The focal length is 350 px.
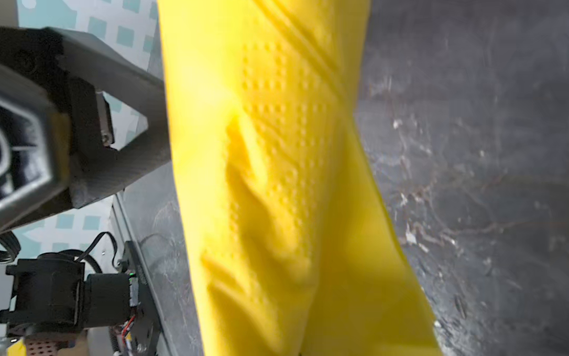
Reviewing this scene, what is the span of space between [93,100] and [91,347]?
2.415 feet

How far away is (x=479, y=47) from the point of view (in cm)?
14.1

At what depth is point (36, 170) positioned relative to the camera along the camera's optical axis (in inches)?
2.69

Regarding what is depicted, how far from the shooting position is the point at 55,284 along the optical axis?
0.384 metres

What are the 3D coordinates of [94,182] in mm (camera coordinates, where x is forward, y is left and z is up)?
(133, 76, -2)

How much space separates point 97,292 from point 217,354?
42.7 centimetres

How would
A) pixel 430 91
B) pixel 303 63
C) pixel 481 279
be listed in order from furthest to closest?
pixel 430 91 > pixel 481 279 > pixel 303 63

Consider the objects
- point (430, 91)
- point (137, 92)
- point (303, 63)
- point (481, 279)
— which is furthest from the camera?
point (430, 91)

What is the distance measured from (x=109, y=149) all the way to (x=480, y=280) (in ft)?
0.481

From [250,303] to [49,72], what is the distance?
122 mm

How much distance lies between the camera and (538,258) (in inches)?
4.71

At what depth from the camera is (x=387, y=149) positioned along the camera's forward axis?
170 mm

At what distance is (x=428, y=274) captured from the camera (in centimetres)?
14.7

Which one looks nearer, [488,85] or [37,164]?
[37,164]

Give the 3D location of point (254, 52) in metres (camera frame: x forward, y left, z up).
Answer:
(0.053, 0.005, 0.018)

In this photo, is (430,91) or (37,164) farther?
(430,91)

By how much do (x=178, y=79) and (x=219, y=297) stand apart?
0.037m

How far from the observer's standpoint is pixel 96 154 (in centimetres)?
13.4

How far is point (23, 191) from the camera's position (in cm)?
7.1

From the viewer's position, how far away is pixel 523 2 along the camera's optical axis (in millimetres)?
130

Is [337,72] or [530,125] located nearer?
[337,72]

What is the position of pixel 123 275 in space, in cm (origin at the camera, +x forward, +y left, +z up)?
(45.1, 21.4, -12.0)

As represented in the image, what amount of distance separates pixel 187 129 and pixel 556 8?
13.0 centimetres
